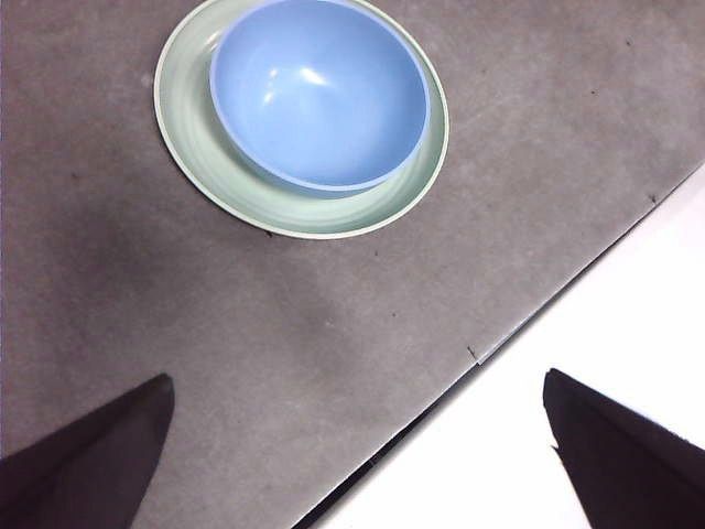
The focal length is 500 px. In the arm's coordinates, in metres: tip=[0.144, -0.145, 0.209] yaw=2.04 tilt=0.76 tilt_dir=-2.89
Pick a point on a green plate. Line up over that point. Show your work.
Green plate: at (204, 153)
Going straight down, the gripper lands at: (297, 433)
Error right in the picture ≈ -0.071 m
Error up in the picture ≈ 0.175 m
Picture right, in the arm's axes = (cos(yaw), sin(yaw)) = (cos(2.04), sin(2.04)) = (-0.452, 0.892)
Picture up, in the arm's axes = (-sin(yaw), cos(yaw)) = (-0.892, -0.452)
Move = error right × picture right + error up × picture up = -0.071 × (-0.452, 0.892) + 0.175 × (-0.892, -0.452) = (-0.124, -0.142) m
Target = tip + move = (0.144, -0.145) + (-0.124, -0.142) = (0.020, -0.287) m
Length of the move = √((-0.124)² + (-0.142)²) = 0.189 m
Already lined up (within 0.02 m)? 0.189 ≥ 0.02, so no
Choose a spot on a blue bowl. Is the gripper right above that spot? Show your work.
Blue bowl: at (320, 90)
Going straight down, the gripper lands at: (297, 433)
Error right in the picture ≈ 0.004 m
Error up in the picture ≈ 0.239 m
Picture right, in the arm's axes = (cos(yaw), sin(yaw)) = (cos(2.04), sin(2.04)) = (-0.452, 0.892)
Picture up, in the arm's axes = (-sin(yaw), cos(yaw)) = (-0.892, -0.452)
Move = error right × picture right + error up × picture up = 0.004 × (-0.452, 0.892) + 0.239 × (-0.892, -0.452) = (-0.215, -0.104) m
Target = tip + move = (0.144, -0.145) + (-0.215, -0.104) = (-0.071, -0.249) m
Length of the move = √((-0.215)² + (-0.104)²) = 0.239 m
Lined up (within 0.02 m)? 0.239 ≥ 0.02, so no
